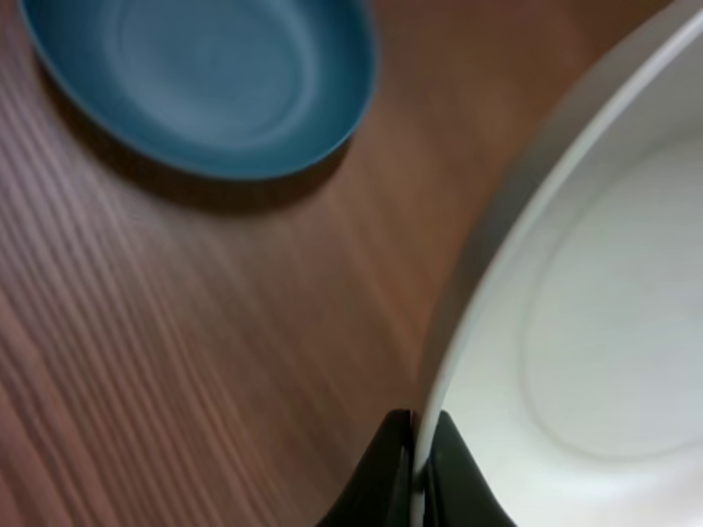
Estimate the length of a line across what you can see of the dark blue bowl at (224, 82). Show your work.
Physical size ≈ 18.1 cm
Edge pixels: (63, 90), (372, 90)
Size in the image = 372 − 63 = 309 px
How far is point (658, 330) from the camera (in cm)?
14.2
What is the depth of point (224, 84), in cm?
33.0
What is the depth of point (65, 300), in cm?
26.9
